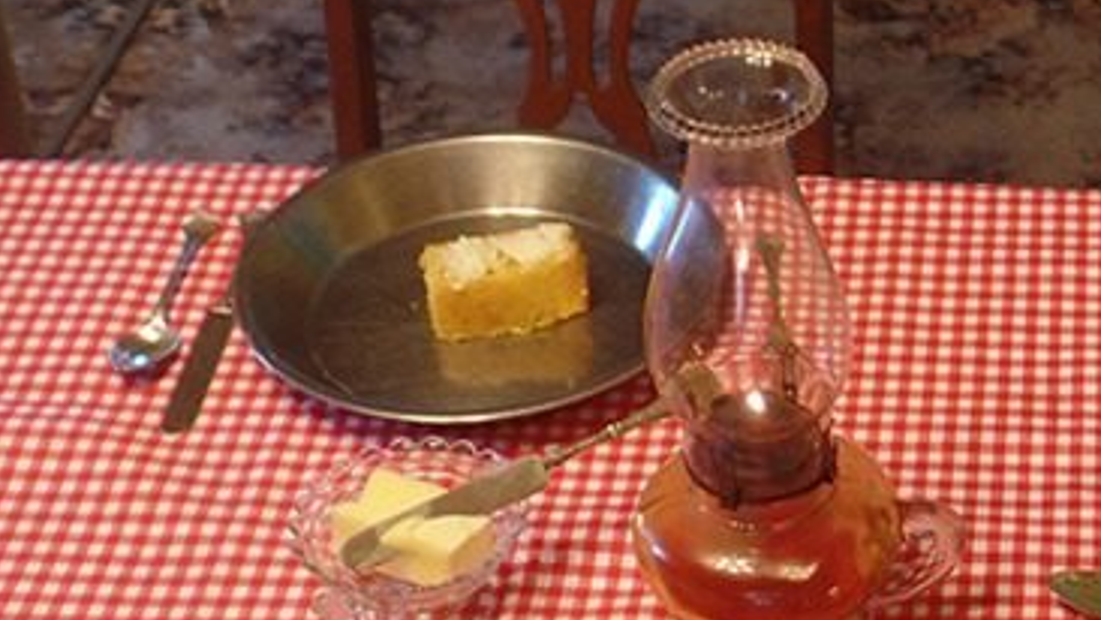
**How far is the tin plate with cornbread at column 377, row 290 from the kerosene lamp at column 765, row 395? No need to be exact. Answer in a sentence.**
The estimated distance from the kerosene lamp at column 765, row 395 to the tin plate with cornbread at column 377, row 290 is 1 foot.

